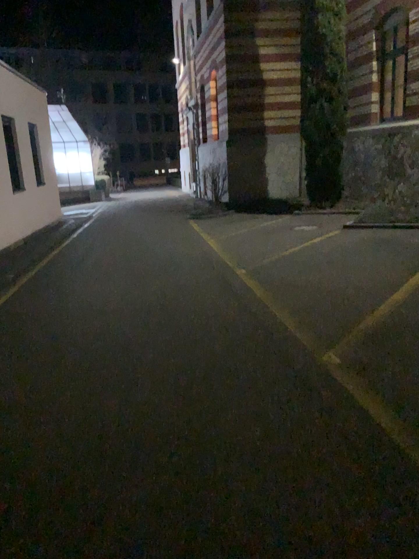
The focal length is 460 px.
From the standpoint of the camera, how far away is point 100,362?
12.9 feet

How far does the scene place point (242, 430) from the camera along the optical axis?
275 cm

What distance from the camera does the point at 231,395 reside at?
125 inches

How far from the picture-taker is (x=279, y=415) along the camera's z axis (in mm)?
2879

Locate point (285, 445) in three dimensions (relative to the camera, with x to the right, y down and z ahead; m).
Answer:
(0.43, 0.95, 2.56)

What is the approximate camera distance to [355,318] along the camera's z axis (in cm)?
444

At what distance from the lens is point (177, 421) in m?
2.91

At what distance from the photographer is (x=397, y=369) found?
10.9 ft

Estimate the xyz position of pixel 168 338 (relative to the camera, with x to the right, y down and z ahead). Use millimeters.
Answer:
(-382, 614, 4379)

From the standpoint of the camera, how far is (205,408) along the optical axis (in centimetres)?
304

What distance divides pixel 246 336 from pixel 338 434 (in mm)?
1745

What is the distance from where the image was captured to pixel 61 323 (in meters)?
4.94

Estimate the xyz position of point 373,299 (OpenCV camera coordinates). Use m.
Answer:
(1.74, 0.27, 4.90)

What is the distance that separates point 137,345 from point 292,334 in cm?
142
